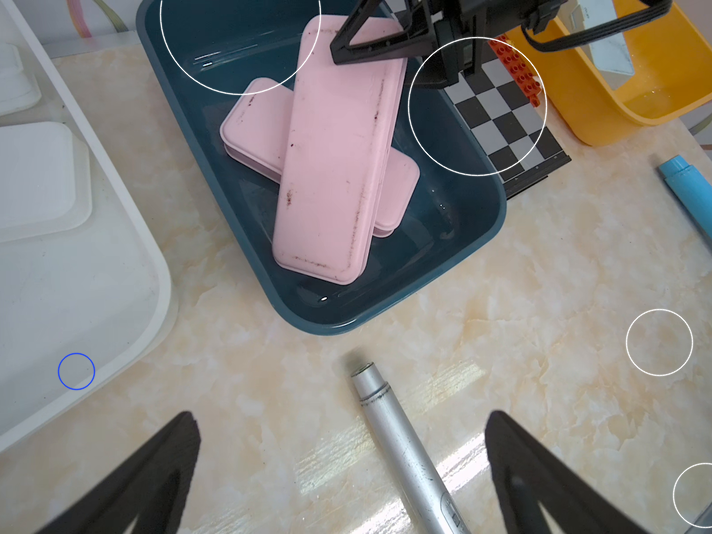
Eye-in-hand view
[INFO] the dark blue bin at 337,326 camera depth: 22.6 cm
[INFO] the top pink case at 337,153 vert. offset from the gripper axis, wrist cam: Up: 5.2 cm
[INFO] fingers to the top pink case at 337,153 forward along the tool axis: 18.4 cm
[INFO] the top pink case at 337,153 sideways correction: Left: 0.5 cm
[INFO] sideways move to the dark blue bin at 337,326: Left: 0.5 cm
